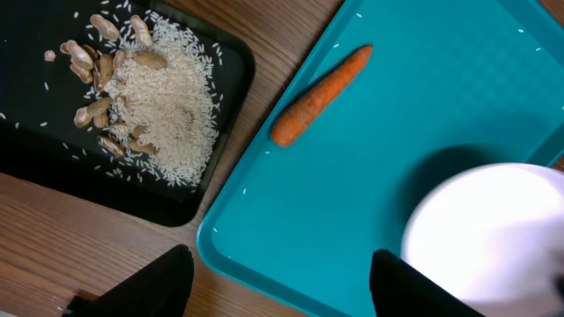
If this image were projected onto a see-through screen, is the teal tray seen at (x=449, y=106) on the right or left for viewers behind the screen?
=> Left.
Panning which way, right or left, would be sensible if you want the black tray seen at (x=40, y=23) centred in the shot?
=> Left.
